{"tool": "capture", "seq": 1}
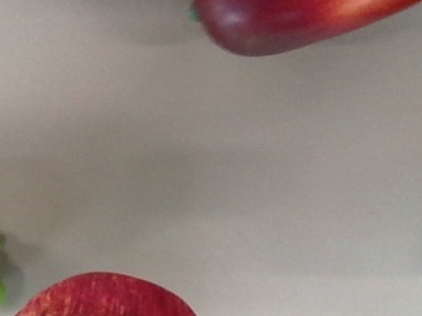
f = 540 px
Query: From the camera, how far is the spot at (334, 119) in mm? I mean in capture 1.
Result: 272 mm.
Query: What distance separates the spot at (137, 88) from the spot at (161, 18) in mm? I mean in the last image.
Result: 35 mm.
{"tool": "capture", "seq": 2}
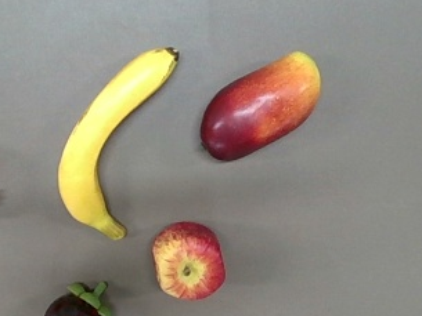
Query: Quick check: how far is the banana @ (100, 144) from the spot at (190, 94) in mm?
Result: 100 mm.
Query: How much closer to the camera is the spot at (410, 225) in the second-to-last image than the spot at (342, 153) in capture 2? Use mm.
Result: 236 mm.
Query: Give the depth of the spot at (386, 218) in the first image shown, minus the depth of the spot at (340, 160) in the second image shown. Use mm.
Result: -240 mm.
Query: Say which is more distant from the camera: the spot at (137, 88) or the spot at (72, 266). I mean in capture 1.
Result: The spot at (72, 266).
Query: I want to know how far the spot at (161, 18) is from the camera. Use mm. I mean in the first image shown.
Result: 241 mm.
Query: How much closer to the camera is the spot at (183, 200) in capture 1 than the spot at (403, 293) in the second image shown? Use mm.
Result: 287 mm.
